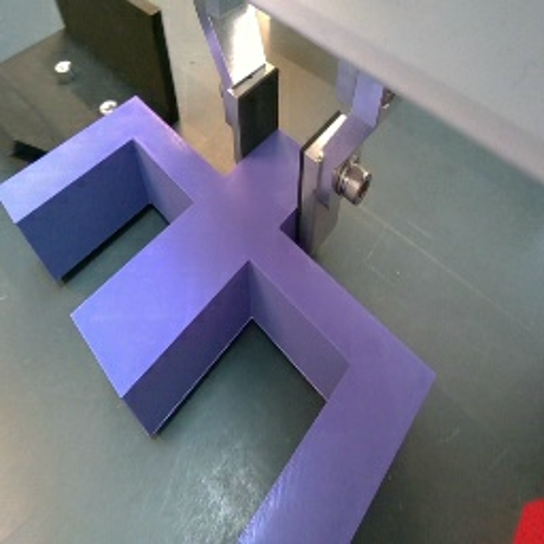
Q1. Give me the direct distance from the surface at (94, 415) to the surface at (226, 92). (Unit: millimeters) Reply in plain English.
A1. The segment joining the surface at (94, 415) and the surface at (226, 92) has a length of 109 millimeters.

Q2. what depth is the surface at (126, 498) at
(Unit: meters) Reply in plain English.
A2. The surface at (126, 498) lies at roughly 0.113 meters from the camera.

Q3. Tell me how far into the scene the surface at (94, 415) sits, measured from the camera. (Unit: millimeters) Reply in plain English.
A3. The range from the camera to the surface at (94, 415) is 126 millimeters.

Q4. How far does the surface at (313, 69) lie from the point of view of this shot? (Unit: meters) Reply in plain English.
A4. From the viewpoint of this photo, the surface at (313, 69) is 0.230 meters away.

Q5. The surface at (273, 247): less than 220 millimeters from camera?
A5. Yes

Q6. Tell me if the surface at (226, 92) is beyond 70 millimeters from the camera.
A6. Yes

